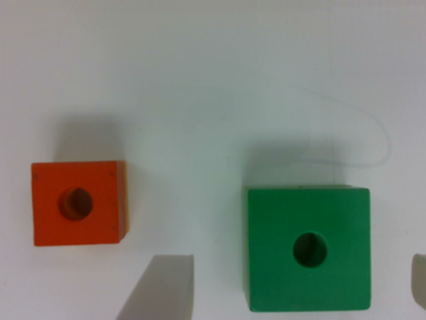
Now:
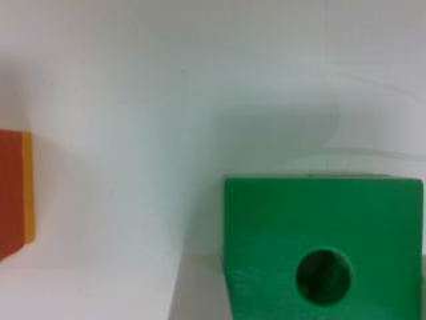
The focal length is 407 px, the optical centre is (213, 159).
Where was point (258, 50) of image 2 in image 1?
[267, 108]
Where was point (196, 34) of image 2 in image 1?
[227, 99]
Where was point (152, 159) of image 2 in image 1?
[200, 179]
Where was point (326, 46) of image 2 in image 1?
[311, 105]
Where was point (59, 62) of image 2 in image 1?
[142, 119]
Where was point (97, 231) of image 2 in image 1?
[167, 226]
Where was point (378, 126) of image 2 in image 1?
[346, 155]
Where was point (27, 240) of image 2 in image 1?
[125, 232]
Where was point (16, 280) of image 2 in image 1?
[116, 258]
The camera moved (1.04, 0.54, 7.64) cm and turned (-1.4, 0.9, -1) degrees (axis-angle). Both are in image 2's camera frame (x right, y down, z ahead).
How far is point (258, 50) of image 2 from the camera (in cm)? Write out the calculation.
Match in image 1: (267, 108)
Lens distortion: small
Corrected for the turn = (267, 108) rotated by (1.4, -0.9, 1) degrees = (262, 99)
Disparity in y = 99 - 50 = 49 px
Pixels from centre = 99 - 159 = -60 px
Depth = (focal length * move down - pixels from centre * move ahead) / disparity = (407 * 0.54 - (-60) * 7.64) / 49 = (219.78 - (-458.4)) / 49 = 678.18 / 49 = 13.8 cm
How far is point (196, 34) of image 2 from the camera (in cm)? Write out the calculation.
Match in image 1: (227, 99)
Lens distortion: small
Corrected for the turn = (227, 99) rotated by (1.4, -0.9, 1) degrees = (222, 89)
Disparity in y = 89 - 34 = 55 px
Pixels from centre = 89 - 159 = -70 px
Depth = (focal length * move down - pixels from centre * move ahead) / disparity = (407 * 0.54 - (-70) * 7.64) / 55 = (219.78 - (-534.8)) / 55 = 754.58 / 55 = 13.7 cm
